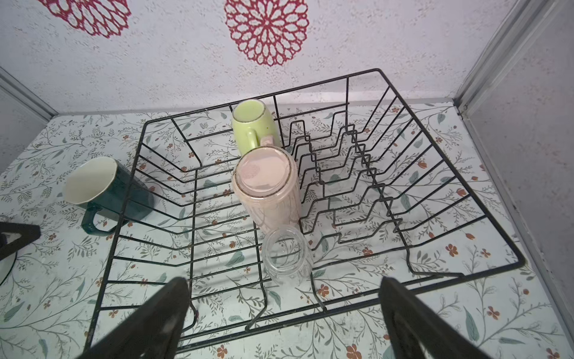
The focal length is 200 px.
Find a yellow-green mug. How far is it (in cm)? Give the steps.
Pixel: (254, 125)
Edges: (233, 130), (274, 120)
Size in pixels = √((274 - 233)² + (130 - 120)²) = 42 px
Physical size ≈ 6.9 cm
Depth = focal length · physical size / size in pixels = 200 · 6.9 / 42 = 32.9 cm
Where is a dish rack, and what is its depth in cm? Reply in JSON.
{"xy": [377, 171], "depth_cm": 39.8}
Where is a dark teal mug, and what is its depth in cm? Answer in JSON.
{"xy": [98, 182], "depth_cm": 33.1}
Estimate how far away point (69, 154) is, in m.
0.522
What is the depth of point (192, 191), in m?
0.400
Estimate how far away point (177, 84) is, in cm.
54.3
